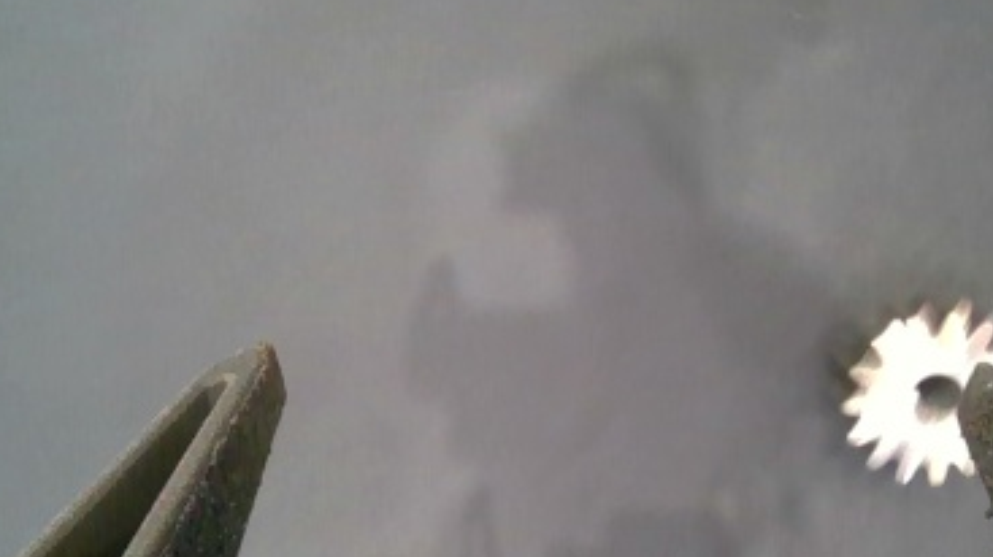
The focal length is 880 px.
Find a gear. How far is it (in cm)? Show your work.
Position in the image: (924, 355)
Opposite edges: (889, 461), (970, 315)
Size in pixels = √((970 − 889)² + (461 − 315)²) = 167 px
Real size ≈ 4.9 cm
Distance from the camera = focal length × real size ÷ size in pixels = 880 × 4.9 ÷ 167 = 25.8 cm
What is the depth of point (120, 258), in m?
0.28
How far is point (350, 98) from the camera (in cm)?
26.3
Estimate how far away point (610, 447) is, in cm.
29.5
